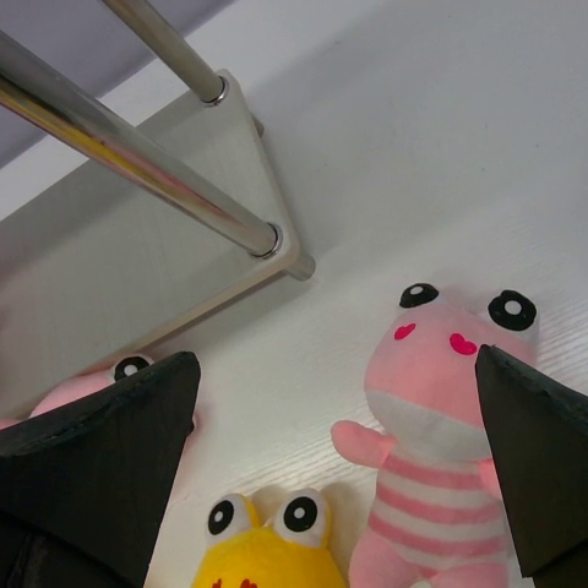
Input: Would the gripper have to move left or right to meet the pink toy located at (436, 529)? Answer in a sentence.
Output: To bring the tool in line with the pink toy located at (436, 529), nudge it right.
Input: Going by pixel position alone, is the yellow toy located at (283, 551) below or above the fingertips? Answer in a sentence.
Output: The yellow toy located at (283, 551) appears below the fingertips in the photo.
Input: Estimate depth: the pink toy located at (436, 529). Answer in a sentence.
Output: From the viewpoint of this photo, the pink toy located at (436, 529) is 27.0cm away.
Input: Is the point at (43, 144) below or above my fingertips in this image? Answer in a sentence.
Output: In the image, the point at (43, 144) is above the fingertips.
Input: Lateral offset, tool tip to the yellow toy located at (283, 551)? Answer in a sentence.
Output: The side offset from the fingertips to the yellow toy located at (283, 551) works out to 3.9cm left.
